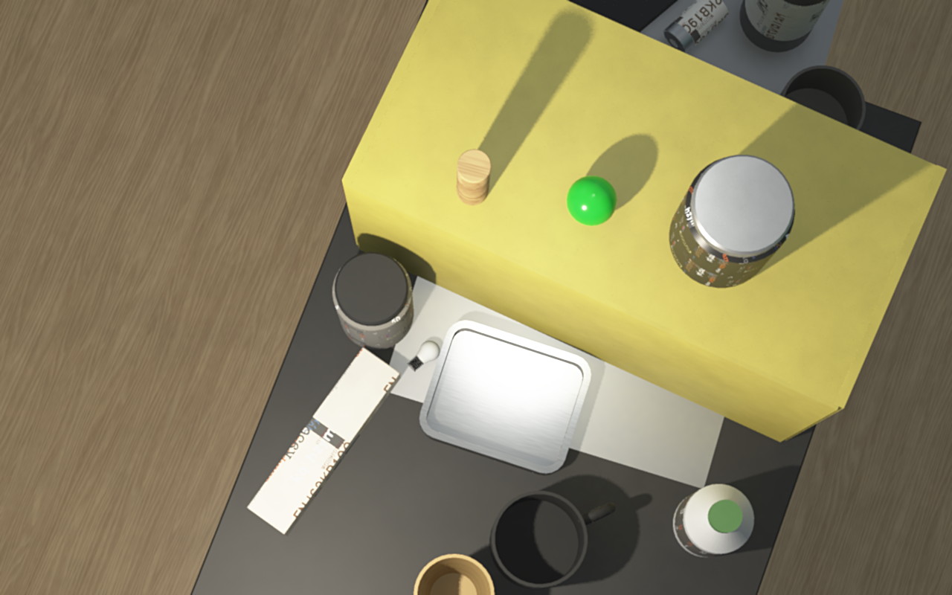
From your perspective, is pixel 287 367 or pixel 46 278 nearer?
pixel 287 367

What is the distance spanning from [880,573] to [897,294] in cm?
39.2

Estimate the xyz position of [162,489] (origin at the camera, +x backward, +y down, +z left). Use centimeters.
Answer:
(-271.2, 26.4, 43.1)

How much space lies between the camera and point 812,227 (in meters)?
1.68

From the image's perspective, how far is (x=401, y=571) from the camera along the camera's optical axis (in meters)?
1.91

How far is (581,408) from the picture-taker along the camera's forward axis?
75.35 inches

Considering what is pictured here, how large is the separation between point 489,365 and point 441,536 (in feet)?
0.57

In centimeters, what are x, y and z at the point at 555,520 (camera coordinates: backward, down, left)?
(-191.9, 21.7, -7.8)

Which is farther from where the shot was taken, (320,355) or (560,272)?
(320,355)

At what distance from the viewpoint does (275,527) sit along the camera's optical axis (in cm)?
187.9

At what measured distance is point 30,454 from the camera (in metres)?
2.72

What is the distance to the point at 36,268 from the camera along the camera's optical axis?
2761mm

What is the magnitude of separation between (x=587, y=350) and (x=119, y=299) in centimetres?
102.5

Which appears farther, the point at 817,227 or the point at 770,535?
the point at 770,535

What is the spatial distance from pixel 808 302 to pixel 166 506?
1286mm

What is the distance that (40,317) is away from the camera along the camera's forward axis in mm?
2750

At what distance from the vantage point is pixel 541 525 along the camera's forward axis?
191.8cm
